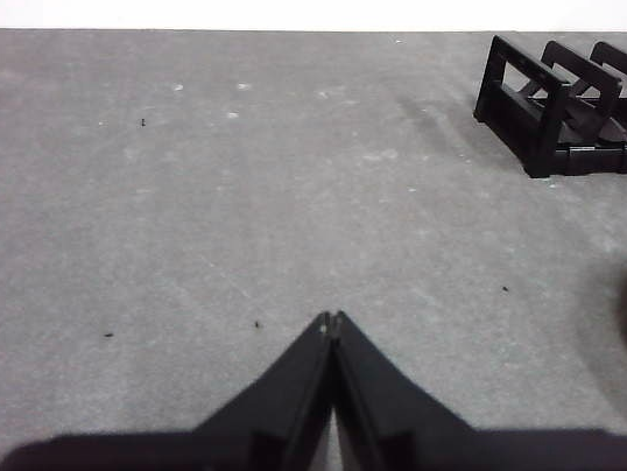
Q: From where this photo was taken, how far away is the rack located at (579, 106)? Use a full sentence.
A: The range from the camera to the rack located at (579, 106) is 44.8 centimetres.
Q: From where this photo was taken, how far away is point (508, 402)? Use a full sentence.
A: The range from the camera to point (508, 402) is 24.6 centimetres.
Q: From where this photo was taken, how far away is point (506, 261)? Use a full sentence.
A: The range from the camera to point (506, 261) is 32.9 centimetres.
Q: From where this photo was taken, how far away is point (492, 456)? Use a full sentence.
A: The range from the camera to point (492, 456) is 5.3 centimetres.
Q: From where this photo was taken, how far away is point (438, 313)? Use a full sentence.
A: The range from the camera to point (438, 313) is 29.0 centimetres.
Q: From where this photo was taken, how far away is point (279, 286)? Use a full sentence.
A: The range from the camera to point (279, 286) is 30.1 centimetres.
